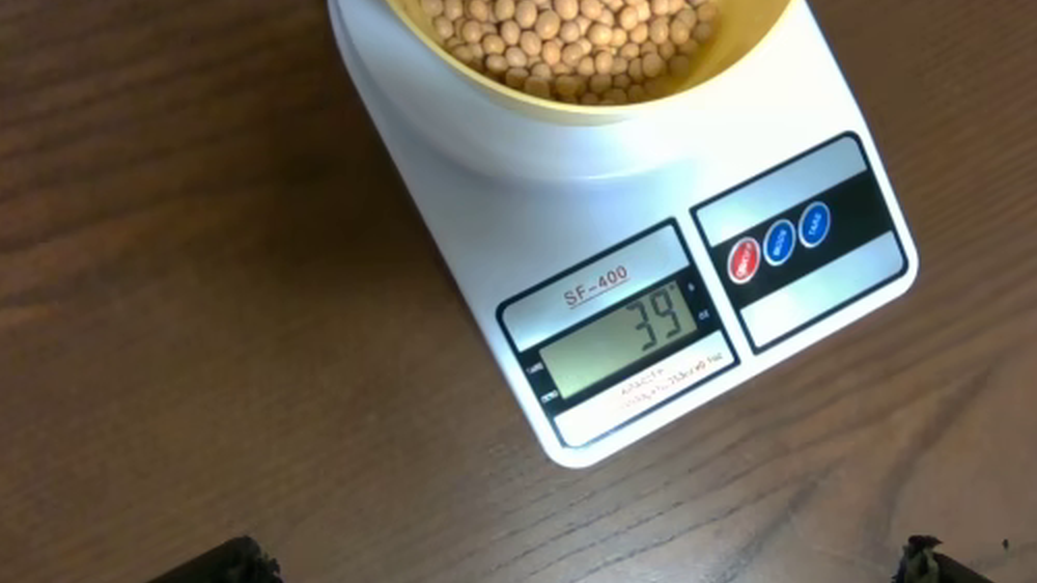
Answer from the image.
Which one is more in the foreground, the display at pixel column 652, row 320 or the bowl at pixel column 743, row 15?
the bowl
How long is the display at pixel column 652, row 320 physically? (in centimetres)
~5 centimetres
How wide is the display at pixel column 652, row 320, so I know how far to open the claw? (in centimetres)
~2 centimetres
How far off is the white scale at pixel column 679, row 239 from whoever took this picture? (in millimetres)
~226 millimetres
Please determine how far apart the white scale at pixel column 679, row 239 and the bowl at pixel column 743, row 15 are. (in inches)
~3 inches
